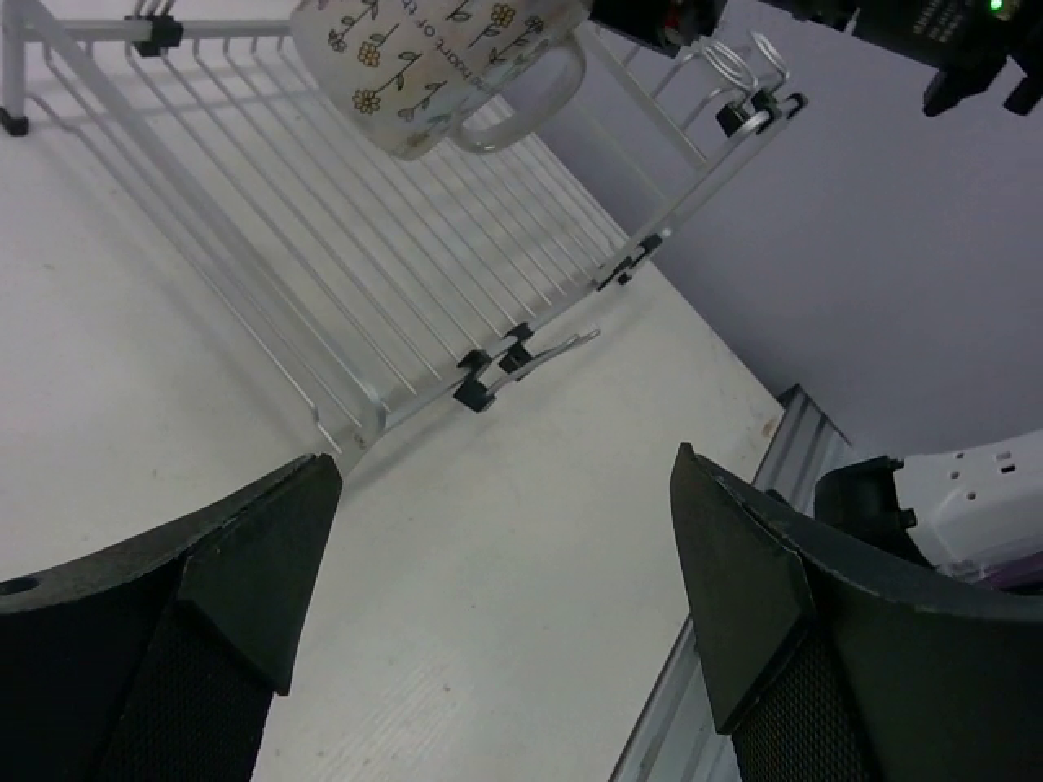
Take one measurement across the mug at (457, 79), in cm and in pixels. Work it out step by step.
Real span ≈ 13.5 cm
Edge pixels: (315, 79), (582, 79)
Apparent span = 582 − 315 = 267 px
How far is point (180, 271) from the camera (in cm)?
39.8
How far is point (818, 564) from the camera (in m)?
0.083
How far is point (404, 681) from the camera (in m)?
0.349
